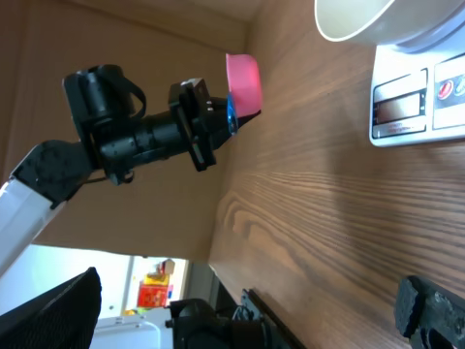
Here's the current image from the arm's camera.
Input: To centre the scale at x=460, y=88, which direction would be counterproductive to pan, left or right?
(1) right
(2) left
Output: (2) left
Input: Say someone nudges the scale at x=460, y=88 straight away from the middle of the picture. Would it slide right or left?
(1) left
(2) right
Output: (2) right
